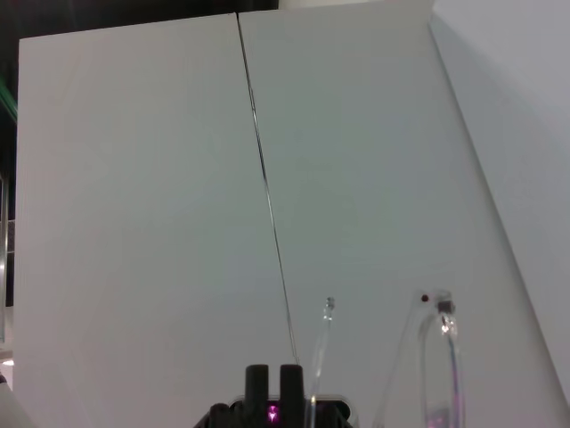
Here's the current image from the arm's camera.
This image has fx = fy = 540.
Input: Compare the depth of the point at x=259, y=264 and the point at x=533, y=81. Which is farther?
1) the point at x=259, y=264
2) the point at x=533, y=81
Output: 1) the point at x=259, y=264
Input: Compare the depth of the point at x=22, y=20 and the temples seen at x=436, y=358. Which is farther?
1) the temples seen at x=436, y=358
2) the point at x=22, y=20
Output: 2) the point at x=22, y=20
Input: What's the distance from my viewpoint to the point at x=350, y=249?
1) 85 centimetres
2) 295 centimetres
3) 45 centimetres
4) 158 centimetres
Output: 1) 85 centimetres
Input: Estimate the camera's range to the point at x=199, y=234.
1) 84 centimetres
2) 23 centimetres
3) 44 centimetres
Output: 1) 84 centimetres
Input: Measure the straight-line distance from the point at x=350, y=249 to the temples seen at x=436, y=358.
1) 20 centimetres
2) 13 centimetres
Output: 1) 20 centimetres
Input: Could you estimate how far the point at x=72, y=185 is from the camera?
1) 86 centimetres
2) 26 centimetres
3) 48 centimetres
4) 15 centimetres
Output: 1) 86 centimetres
